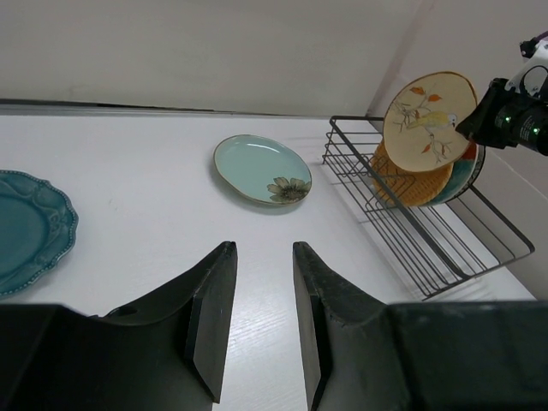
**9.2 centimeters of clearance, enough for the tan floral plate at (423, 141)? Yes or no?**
no

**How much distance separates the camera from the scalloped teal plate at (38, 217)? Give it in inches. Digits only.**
17.1

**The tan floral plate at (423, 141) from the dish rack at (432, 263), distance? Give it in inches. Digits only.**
9.4

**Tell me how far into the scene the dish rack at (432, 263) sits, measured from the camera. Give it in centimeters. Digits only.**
65.8

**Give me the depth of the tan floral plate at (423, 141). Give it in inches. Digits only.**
25.3

